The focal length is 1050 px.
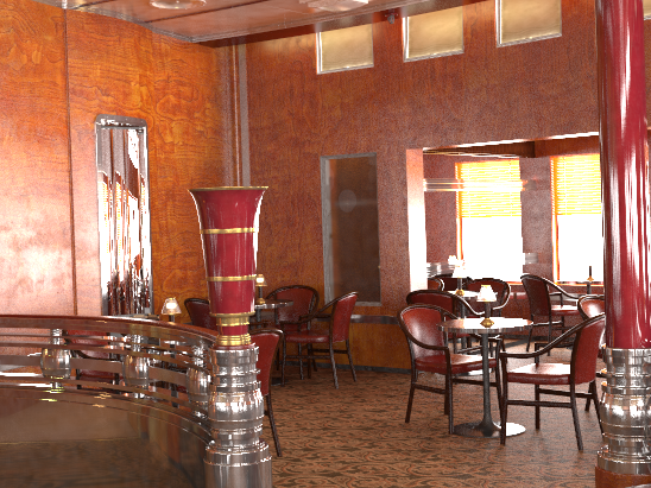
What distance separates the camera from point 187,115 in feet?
32.2

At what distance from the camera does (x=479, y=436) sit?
686 centimetres

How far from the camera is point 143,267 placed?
29.6 ft

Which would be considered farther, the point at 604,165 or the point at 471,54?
the point at 471,54

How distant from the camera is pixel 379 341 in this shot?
985 cm

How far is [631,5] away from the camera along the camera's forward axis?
4.55 metres

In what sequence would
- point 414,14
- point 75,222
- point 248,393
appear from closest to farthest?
point 248,393, point 75,222, point 414,14

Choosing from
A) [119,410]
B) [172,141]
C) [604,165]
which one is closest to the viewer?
[604,165]

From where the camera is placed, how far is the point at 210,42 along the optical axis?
32.6 ft

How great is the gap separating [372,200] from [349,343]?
139 cm

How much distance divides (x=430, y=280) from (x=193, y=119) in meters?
2.74

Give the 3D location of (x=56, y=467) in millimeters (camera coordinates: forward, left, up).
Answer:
(6975, 1780, -1476)

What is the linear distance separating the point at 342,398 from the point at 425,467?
2424mm

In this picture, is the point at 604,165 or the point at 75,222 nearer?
the point at 604,165

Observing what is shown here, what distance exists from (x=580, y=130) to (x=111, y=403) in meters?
4.20

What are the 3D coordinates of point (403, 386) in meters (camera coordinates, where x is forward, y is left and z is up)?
(8.98, -0.66, -1.21)

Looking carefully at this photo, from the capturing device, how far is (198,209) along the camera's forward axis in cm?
503

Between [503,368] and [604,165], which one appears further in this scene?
[503,368]

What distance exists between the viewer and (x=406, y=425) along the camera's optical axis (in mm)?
7320

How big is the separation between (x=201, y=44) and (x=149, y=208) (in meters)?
1.93

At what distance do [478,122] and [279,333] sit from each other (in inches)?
136

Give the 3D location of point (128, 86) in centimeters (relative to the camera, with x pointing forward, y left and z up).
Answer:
(876, 164, 132)

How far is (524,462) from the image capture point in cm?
615
